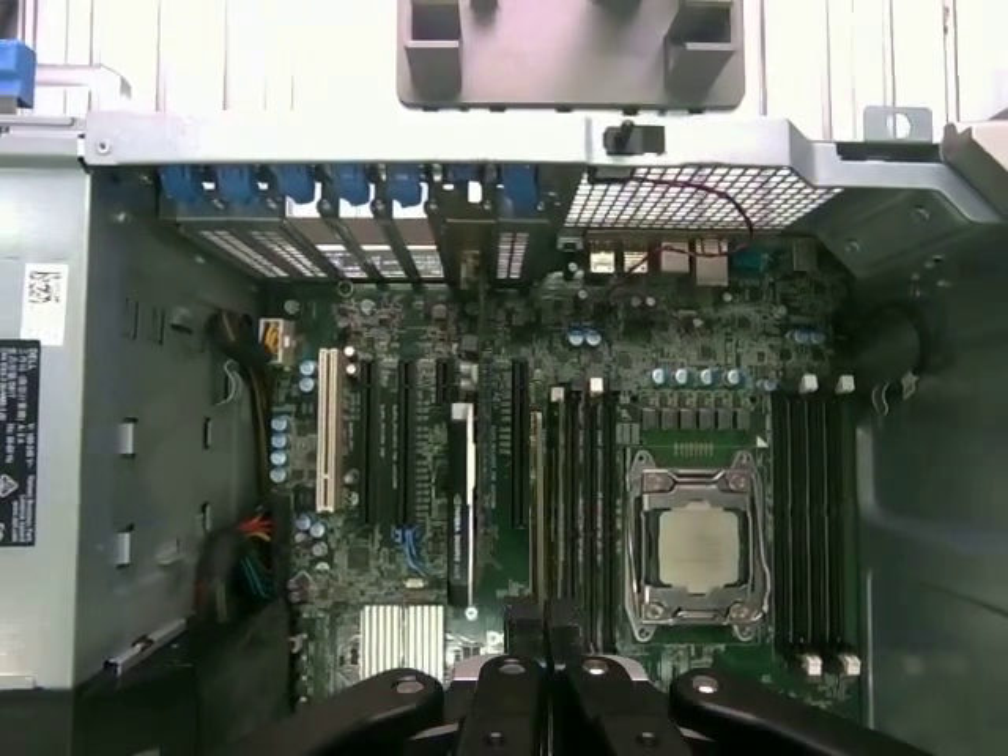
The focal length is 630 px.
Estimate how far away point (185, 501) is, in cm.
26.1
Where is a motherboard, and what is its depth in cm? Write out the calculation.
Location: (615, 441)
Edges: (275, 493), (849, 477)
Size in pixels = √((849 - 275)² + (493 - 477)²) = 574 px
Real size ≈ 31.4 cm
Depth = focal length × real size / size in pixels = 630 × 31.4 / 574 = 34.5 cm
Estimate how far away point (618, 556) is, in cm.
33.8
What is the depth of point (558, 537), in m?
0.337
